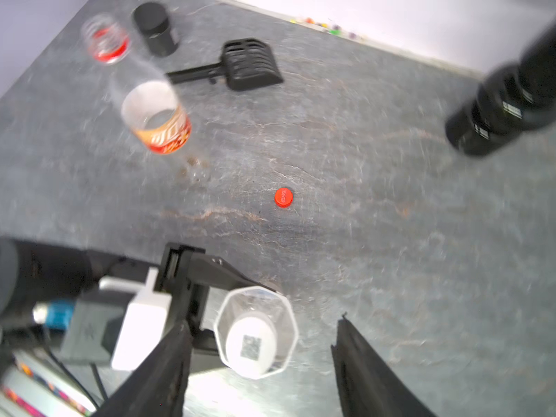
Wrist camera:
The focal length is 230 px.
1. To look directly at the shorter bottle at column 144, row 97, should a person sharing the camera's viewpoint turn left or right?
left
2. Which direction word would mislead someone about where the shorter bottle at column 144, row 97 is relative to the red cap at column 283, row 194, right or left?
right
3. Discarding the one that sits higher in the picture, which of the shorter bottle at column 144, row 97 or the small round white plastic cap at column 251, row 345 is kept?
the small round white plastic cap
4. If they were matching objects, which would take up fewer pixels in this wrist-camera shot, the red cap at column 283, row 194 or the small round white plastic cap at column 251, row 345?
the red cap
